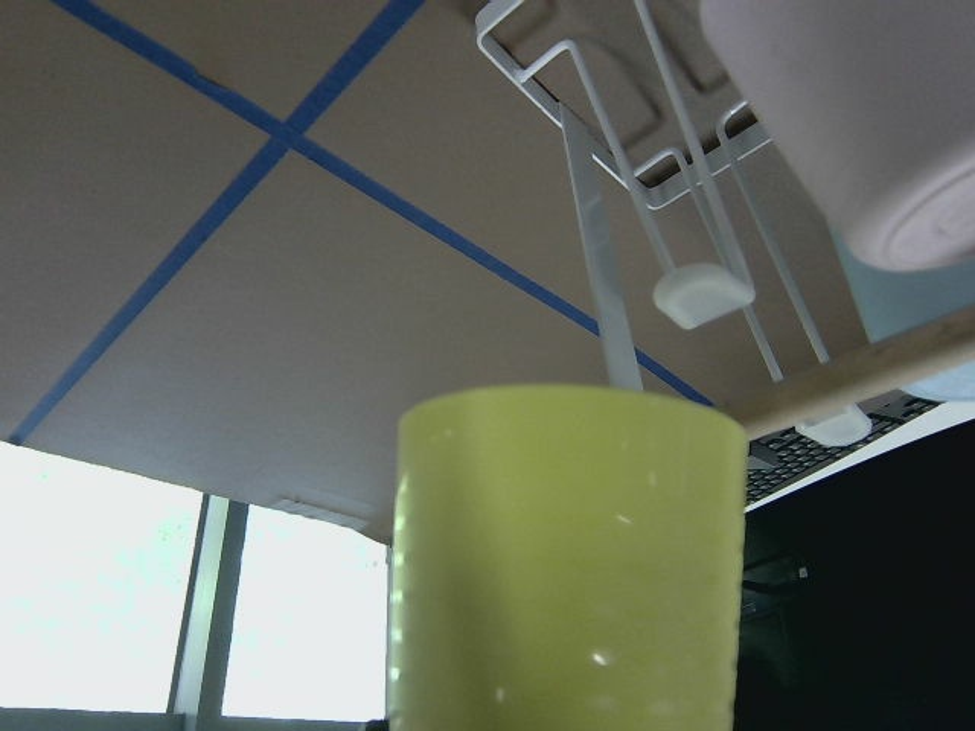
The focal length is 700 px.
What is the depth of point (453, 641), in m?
0.09
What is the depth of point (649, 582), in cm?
8.7
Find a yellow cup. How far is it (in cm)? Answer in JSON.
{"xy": [567, 587], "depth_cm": 8.5}
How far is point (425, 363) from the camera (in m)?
0.48
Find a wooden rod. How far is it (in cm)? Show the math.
Position in the image: (881, 366)
Endpoints: (845, 354), (862, 400)
Size in pixels = √((862 - 845)² + (400 - 354)²) = 49 px
True size ≈ 1.3 cm
Distance = focal length · true size / size in pixels = 700 · 1.3 / 49 = 18.6 cm
